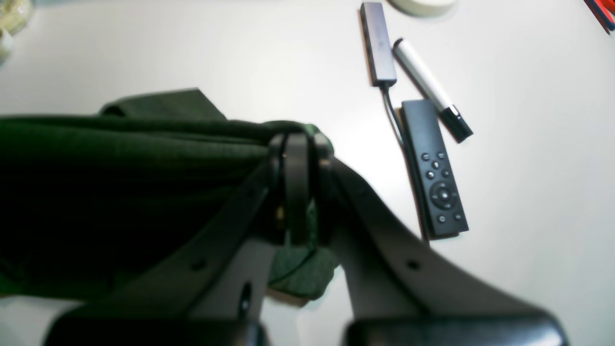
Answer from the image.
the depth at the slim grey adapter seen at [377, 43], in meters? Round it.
0.32m.
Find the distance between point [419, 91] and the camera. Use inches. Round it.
13in.
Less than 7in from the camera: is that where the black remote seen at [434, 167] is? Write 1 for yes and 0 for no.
0
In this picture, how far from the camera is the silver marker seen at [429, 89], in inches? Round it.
12in.
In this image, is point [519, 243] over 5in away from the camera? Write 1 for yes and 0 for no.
1
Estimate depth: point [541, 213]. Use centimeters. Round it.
30cm.
